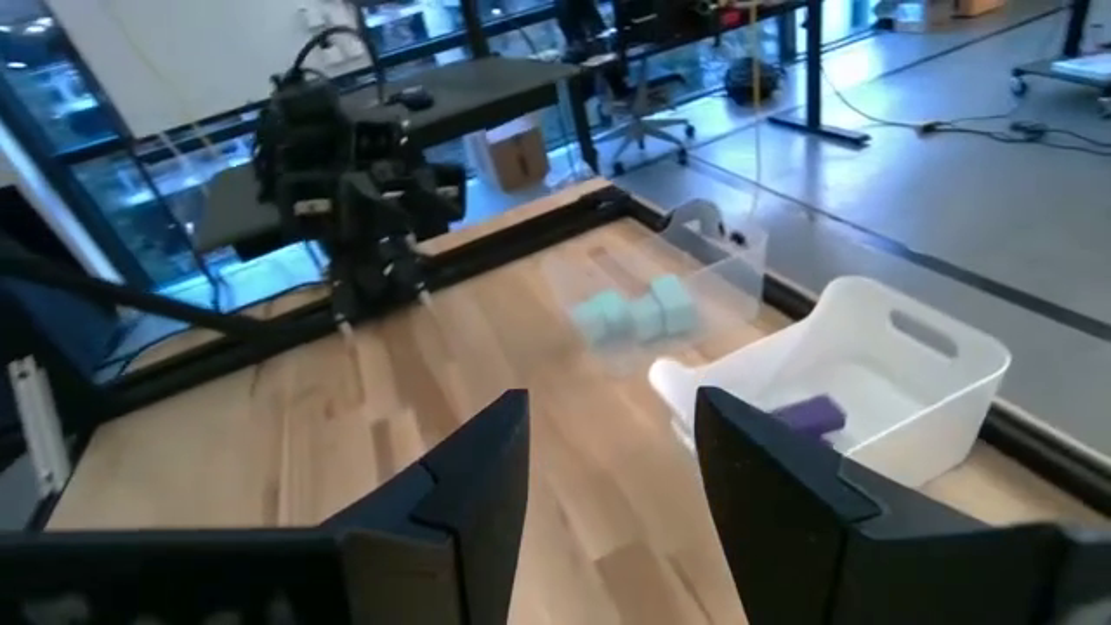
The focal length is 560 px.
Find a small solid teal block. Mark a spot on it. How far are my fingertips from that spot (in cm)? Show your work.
Where the fingertips would meet: at (620, 409), depth: about 10.9 cm
Small solid teal block: at (646, 311), depth: about 53.5 cm
Forward = object depth - fingertip depth = 53.5 - 10.9 = 42.6 cm
Right of the fingertips: about 6.6 cm
Down from the fingertips: about -2.1 cm
Straight-line distance = sqrt(forward^2 + right^2 + down^2) = sqrt(42.6^2 + 6.6^2 + (-2.1)^2) = 43.2 cm
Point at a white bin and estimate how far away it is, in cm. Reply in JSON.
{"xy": [908, 367], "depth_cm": 42.1}
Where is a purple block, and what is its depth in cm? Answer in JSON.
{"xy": [811, 417], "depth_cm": 39.2}
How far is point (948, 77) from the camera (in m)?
3.38
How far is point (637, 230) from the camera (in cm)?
76.8
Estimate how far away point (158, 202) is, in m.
3.09
